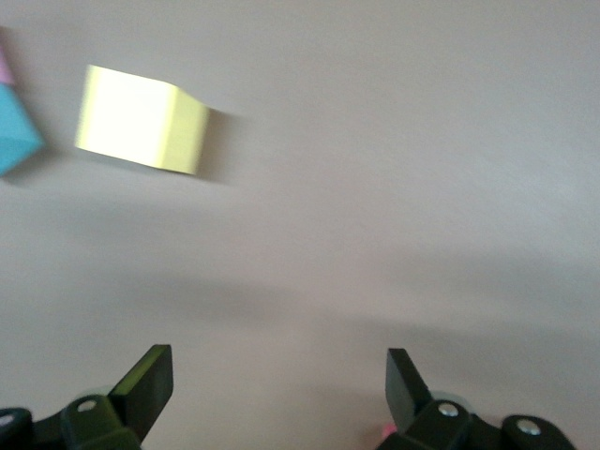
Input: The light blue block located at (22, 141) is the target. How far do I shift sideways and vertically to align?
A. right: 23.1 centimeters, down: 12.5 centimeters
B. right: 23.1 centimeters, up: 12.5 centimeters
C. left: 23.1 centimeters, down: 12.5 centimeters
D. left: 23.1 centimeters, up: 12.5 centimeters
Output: D.
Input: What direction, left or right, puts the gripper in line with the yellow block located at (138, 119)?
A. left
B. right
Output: A.
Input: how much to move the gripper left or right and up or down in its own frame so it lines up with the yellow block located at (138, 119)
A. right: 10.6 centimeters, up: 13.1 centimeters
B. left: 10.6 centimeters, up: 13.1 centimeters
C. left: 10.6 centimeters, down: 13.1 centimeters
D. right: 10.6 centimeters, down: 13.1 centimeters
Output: B.
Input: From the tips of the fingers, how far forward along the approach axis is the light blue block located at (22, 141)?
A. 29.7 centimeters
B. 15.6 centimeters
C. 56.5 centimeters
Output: B.
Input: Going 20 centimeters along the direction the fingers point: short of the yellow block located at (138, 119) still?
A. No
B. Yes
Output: A.
